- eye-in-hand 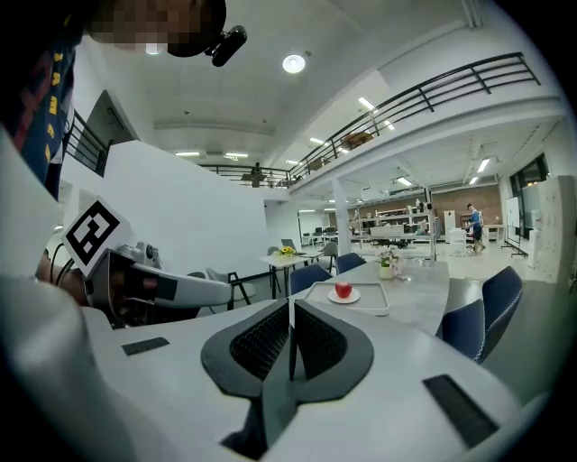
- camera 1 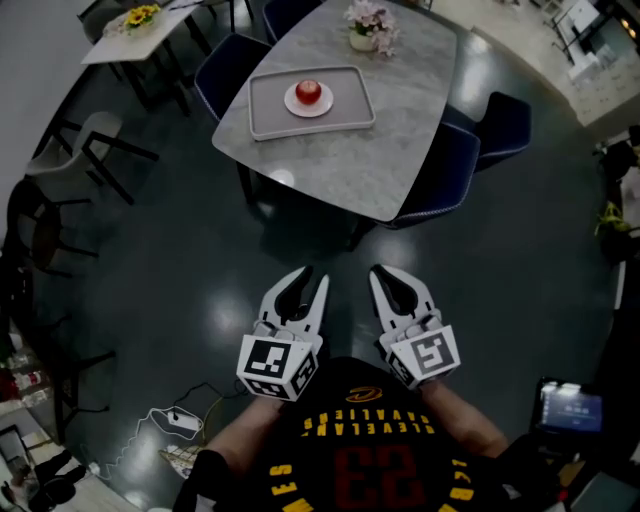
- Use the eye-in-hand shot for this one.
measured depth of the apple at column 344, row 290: 59 centimeters
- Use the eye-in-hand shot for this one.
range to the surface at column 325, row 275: 101 centimeters
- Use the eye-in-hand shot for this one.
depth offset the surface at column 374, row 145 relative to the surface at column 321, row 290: 146 centimeters
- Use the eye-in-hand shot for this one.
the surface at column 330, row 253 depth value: 224 centimeters
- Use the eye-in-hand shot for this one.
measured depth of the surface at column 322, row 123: 393 centimeters
